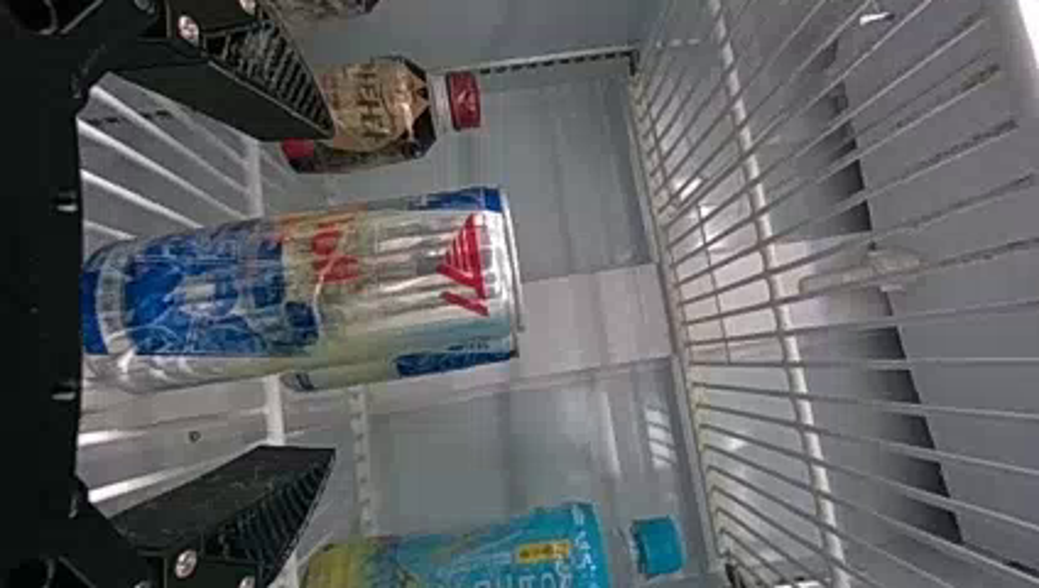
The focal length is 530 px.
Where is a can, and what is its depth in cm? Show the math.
Pixel: (351, 285)
Edge pixels: (289, 217), (308, 368)
Size in pixels = sqrt((308 - 289)^2 + (368 - 217)^2) = 152 px
True size: about 4.8 cm
Depth = focal length * true size / size in pixels = 530 * 4.8 / 152 = 16.7 cm
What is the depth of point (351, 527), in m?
0.402
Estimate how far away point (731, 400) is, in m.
0.451
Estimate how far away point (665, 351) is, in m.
0.458
